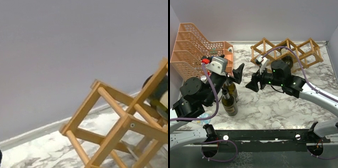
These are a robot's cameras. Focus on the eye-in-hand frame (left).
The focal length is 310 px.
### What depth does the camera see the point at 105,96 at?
About 54.4 cm from the camera.

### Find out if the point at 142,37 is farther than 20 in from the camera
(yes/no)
yes

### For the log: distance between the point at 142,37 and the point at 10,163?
Just about 47.6 cm.

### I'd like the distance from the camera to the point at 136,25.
Its depth is about 82.1 cm.

